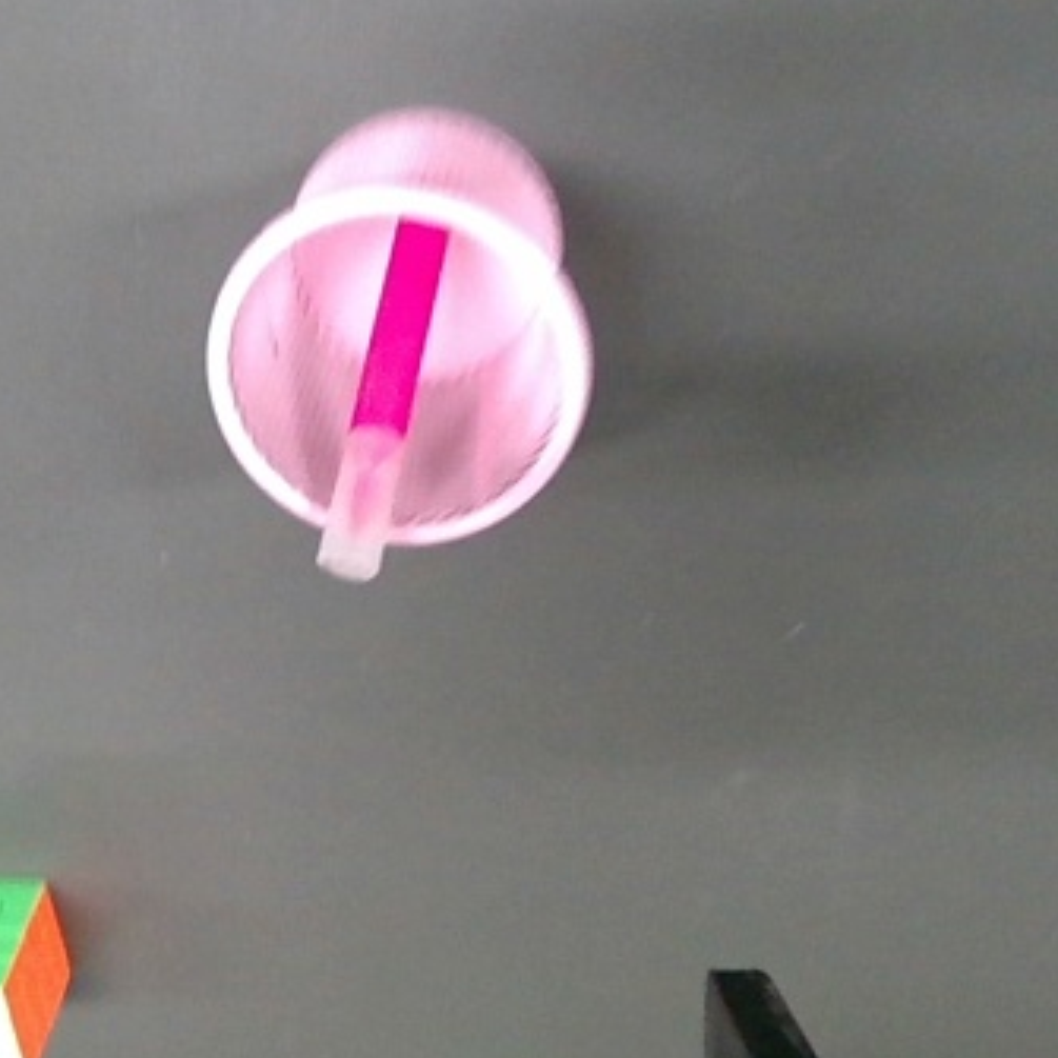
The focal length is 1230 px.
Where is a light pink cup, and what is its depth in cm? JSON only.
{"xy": [500, 402], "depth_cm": 35.1}
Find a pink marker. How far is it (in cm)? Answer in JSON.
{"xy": [390, 386], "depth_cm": 30.5}
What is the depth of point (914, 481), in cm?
40.0
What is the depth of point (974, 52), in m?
0.331
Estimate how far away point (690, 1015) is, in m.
0.543
